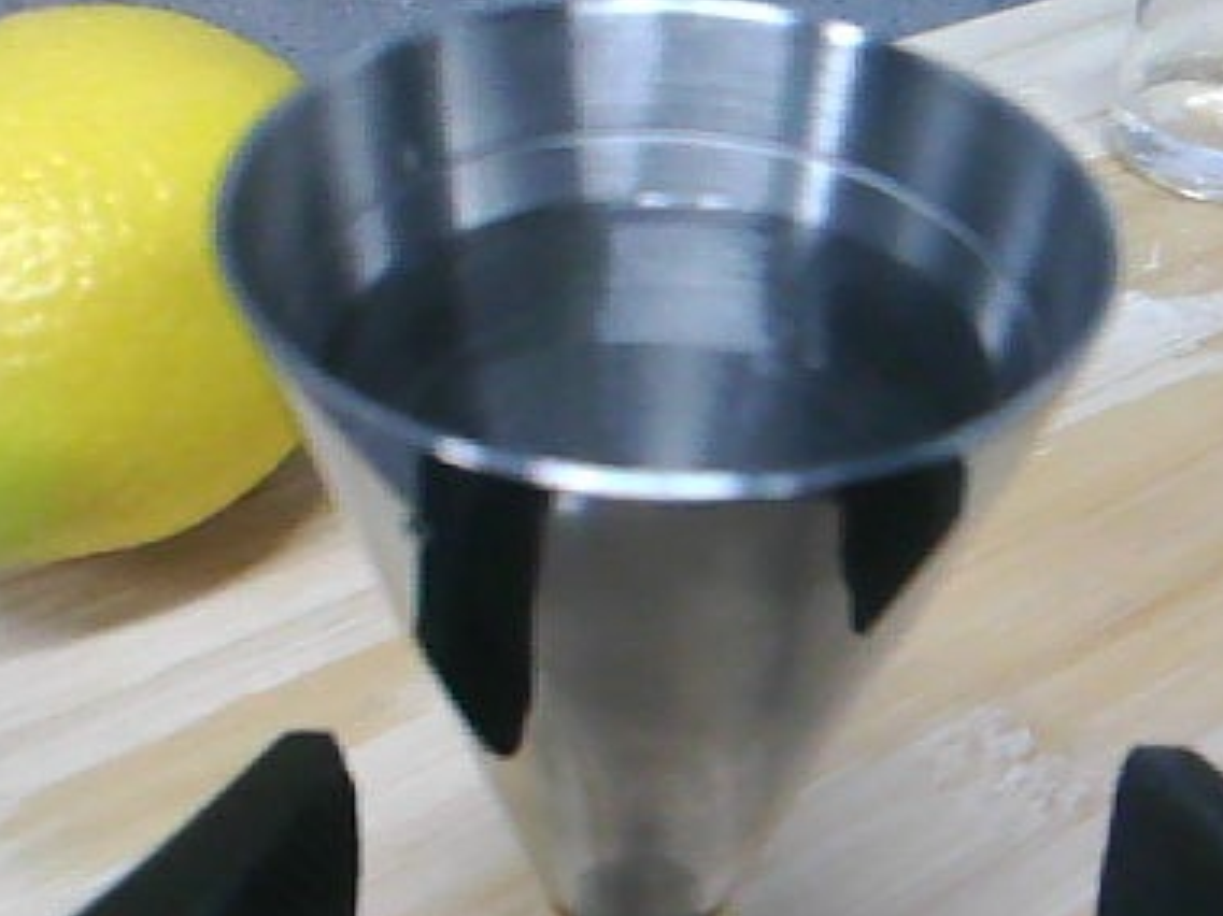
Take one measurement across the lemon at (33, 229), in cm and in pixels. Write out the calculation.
Physical size ~ 7.0 cm
Edges: (33, 11), (33, 559)
Size in pixels = 559 - 11 = 548 px
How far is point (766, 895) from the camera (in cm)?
18.6
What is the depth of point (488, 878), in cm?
18.3
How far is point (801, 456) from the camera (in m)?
0.092
